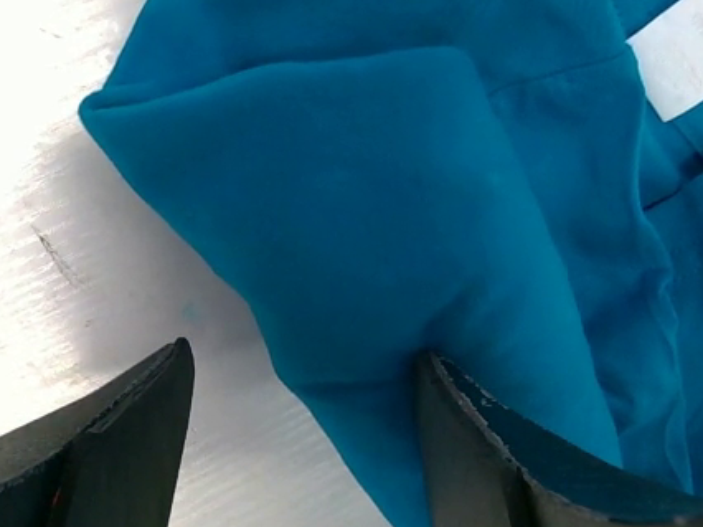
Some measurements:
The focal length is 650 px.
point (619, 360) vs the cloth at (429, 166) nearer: the cloth at (429, 166)
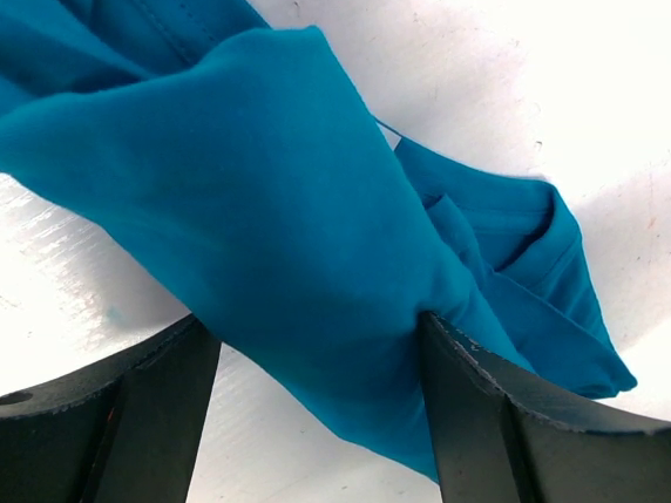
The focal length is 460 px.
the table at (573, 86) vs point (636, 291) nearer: the table at (573, 86)
